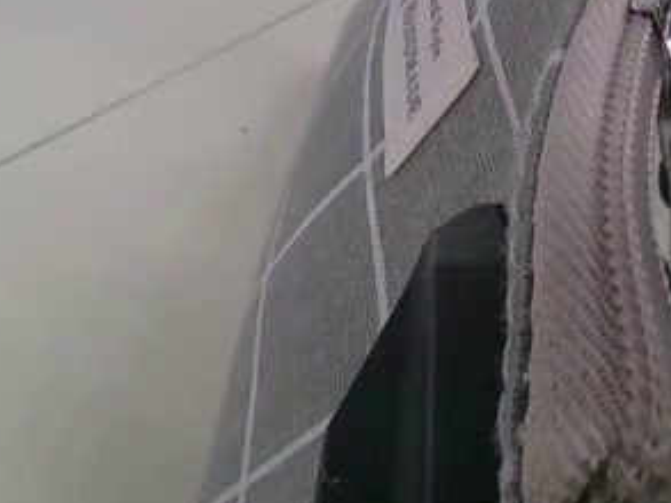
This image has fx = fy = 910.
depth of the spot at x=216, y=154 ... 9.7 in
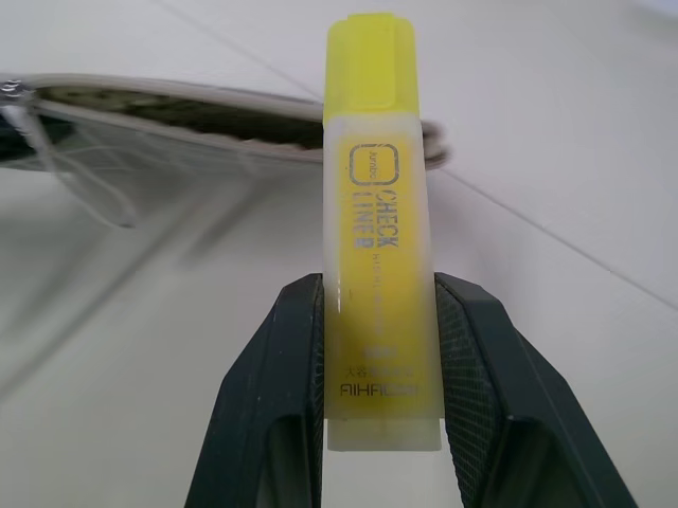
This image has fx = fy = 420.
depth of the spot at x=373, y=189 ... 3.8 in
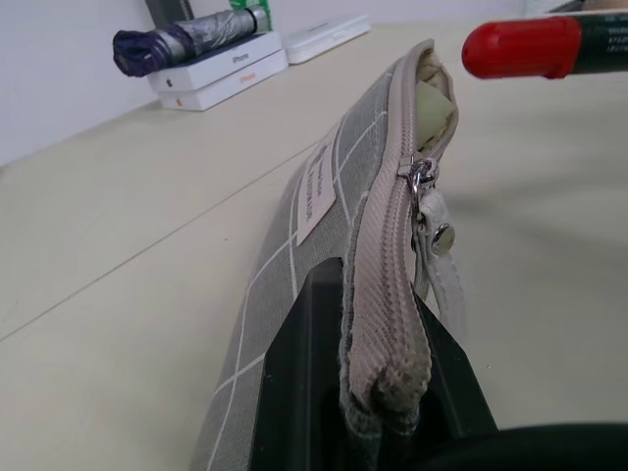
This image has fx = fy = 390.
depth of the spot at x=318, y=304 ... 2.8 in
